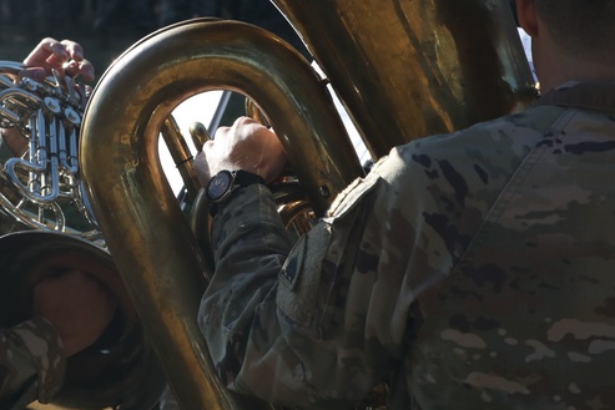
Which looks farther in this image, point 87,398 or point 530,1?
point 87,398

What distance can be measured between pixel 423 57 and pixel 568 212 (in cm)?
57

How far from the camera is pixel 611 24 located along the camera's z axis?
5.81 ft

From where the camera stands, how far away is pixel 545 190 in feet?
5.54

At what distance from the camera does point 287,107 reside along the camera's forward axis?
2.16 m

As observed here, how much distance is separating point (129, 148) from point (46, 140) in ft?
2.57

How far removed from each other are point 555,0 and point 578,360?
1.53ft

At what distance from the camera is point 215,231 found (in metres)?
2.10

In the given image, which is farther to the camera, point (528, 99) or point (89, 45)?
point (89, 45)

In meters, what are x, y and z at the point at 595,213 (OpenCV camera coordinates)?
(0.35, 0.01, 1.69)

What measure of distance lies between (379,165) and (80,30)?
12.9 meters

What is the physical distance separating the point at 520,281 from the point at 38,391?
1017mm

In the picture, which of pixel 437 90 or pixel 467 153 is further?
pixel 437 90

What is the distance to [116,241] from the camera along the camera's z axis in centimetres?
222

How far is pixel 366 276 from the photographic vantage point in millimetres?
1754

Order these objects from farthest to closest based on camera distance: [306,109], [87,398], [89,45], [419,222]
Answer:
[89,45] → [87,398] → [306,109] → [419,222]

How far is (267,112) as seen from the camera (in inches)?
85.5

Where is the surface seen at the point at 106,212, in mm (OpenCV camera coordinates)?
(-324, 12, 2195)

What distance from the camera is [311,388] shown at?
1848mm

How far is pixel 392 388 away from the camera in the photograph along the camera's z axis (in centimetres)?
190

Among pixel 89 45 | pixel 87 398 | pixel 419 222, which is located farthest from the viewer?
pixel 89 45

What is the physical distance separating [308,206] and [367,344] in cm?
50

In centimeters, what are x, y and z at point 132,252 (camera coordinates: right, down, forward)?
(-28, 8, 222)
